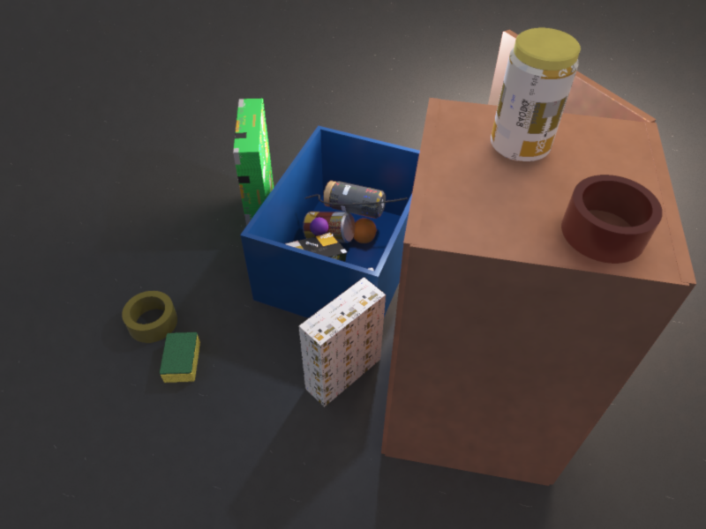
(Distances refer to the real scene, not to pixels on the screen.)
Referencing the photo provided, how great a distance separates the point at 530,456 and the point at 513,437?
0.071m

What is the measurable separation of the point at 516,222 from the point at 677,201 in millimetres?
1137

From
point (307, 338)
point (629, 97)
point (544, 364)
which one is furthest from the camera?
point (629, 97)

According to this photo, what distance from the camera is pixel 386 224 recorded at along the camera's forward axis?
1.538 m

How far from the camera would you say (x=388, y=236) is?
1509 millimetres

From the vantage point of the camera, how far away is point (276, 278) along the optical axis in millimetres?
1275

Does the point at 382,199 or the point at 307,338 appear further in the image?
the point at 382,199

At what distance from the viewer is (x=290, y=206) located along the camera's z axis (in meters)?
1.405

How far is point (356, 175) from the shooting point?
1513mm

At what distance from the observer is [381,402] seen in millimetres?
1208

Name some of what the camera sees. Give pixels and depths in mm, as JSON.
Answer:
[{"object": "jar", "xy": [354, 197], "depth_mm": 1389}, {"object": "box", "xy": [252, 156], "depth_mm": 1262}]

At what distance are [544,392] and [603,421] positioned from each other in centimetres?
41.0

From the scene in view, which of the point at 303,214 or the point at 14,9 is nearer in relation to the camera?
the point at 303,214

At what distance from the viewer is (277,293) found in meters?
1.316

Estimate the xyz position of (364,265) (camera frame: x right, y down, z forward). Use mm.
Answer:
(29, 3, 1444)

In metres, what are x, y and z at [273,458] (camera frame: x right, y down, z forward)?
(-0.153, 0.372, 1.129)

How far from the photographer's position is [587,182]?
0.685 m

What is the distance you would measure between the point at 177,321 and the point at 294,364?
0.960 feet
